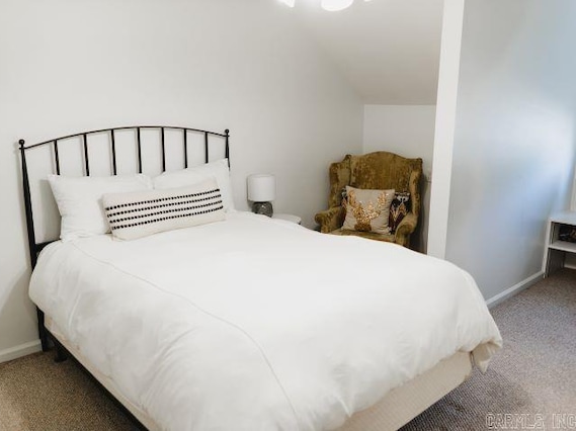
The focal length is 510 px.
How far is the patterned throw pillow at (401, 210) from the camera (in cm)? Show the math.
Opposite edges: (396, 191), (393, 232)
True span ≈ 32.2 cm
Span in pixels = √((396 - 393)² + (232 - 191)²) = 41 px
Depth = focal length · true span / span in pixels = 510 · 32.2 / 41 = 400.5 cm
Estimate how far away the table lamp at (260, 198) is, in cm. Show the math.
Opposite edges: (260, 174), (260, 214)
True span ≈ 29.8 cm
Span in pixels = 214 - 174 = 40 px
Depth = focal length · true span / span in pixels = 510 · 29.8 / 40 = 379.9 cm
